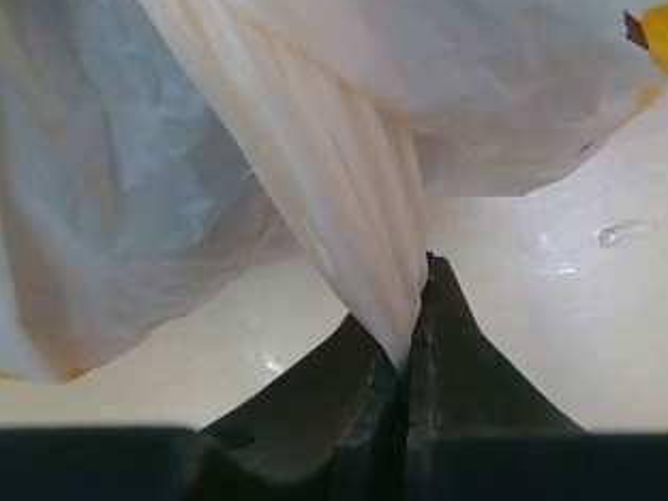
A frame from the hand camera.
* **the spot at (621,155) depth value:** 8 inches.
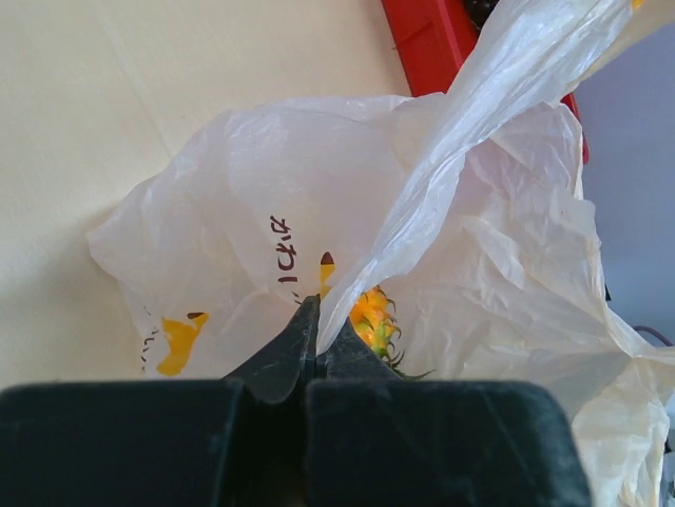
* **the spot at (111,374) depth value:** 10 inches.
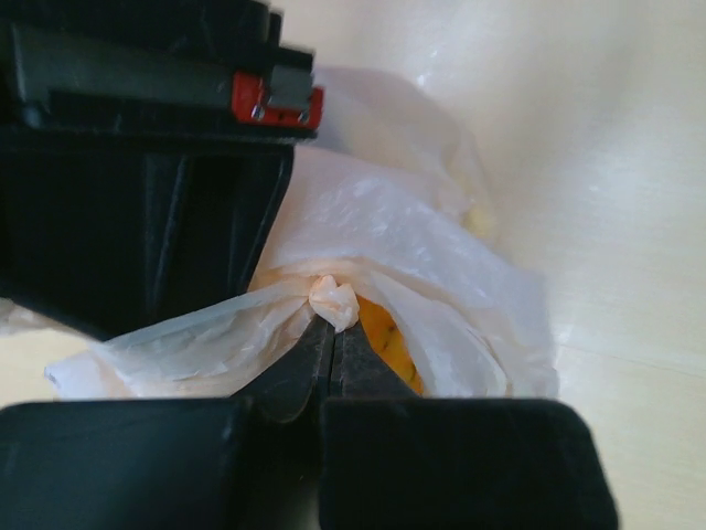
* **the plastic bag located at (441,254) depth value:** 10 inches.
